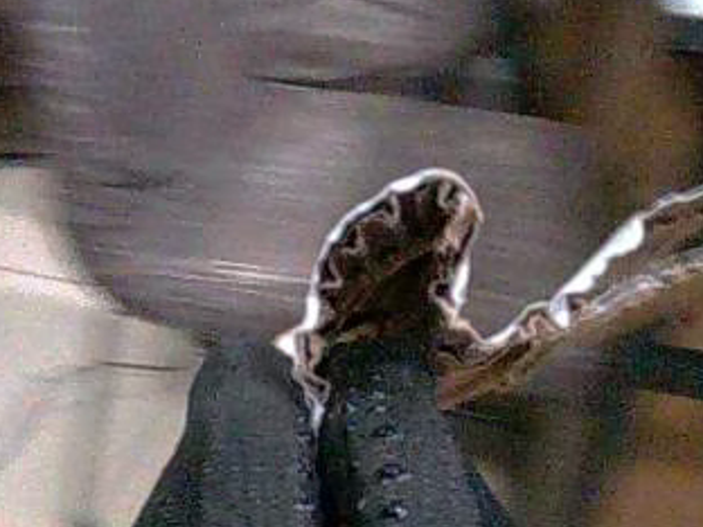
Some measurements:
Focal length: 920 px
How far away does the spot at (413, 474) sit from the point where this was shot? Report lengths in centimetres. Depth: 7.1 centimetres.
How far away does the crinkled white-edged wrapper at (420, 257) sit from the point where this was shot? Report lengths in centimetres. Somewhere near 9.4 centimetres.
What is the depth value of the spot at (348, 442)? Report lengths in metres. Roughly 0.076 metres from the viewpoint.
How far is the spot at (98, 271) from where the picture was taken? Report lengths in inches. That's 30.3 inches.
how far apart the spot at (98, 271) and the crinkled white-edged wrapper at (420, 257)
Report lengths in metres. They're about 0.712 metres apart.
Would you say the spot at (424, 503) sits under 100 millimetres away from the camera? Yes
